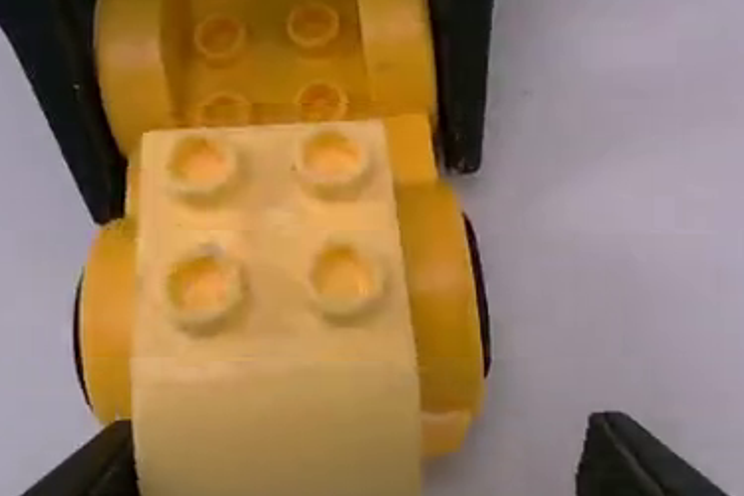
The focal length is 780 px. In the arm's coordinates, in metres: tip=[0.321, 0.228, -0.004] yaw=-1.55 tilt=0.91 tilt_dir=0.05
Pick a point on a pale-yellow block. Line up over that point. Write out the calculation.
Pale-yellow block: at (274, 360)
Going straight down, the gripper lands at: (373, 461)
Error right in the picture: about -0.011 m
Error up in the picture: about 0.010 m
Picture right, in the arm's axes = (cos(yaw), sin(yaw)) = (cos(-1.55), sin(-1.55)) = (0.021, -1.000)
Picture up, in the arm's axes = (-sin(yaw), cos(yaw)) = (1.000, 0.021)
Move = error right * picture right + error up * picture up = -0.011 * (0.021, -1.000) + 0.010 * (1.000, 0.021) = (0.010, 0.011) m
Target = tip + move = (0.321, 0.228) + (0.010, 0.011) = (0.331, 0.239) m
Distance to move = sqrt(0.010^2 + 0.011^2) = 0.015 m
Already lined up (within 0.02 m)? 0.015 < 0.02, so yes
